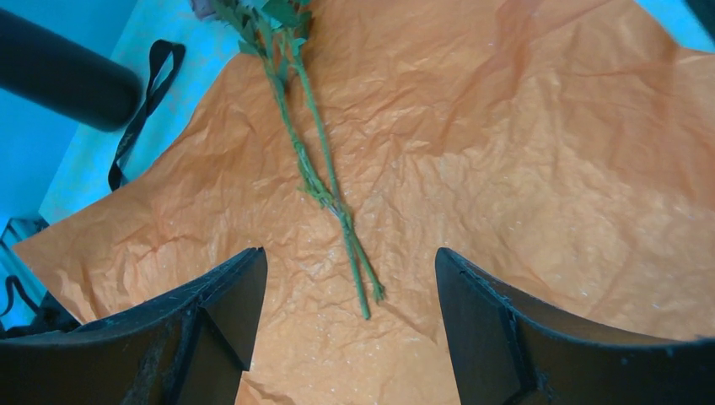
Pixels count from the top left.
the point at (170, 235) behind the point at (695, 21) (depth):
7 inches
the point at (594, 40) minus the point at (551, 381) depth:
7 inches
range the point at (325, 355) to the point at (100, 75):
18 inches
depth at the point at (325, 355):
12 inches
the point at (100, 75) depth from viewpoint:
19 inches
